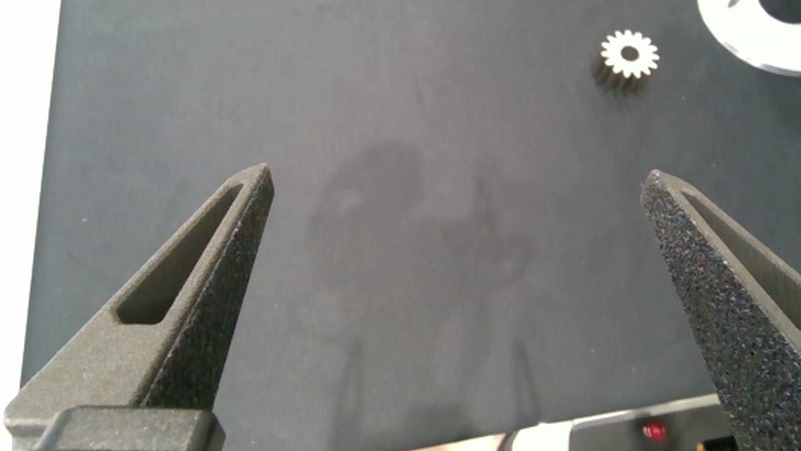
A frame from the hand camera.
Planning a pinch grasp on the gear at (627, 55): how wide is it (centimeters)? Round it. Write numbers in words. Four centimetres
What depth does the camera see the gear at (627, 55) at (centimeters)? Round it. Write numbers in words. Thirty-seven centimetres
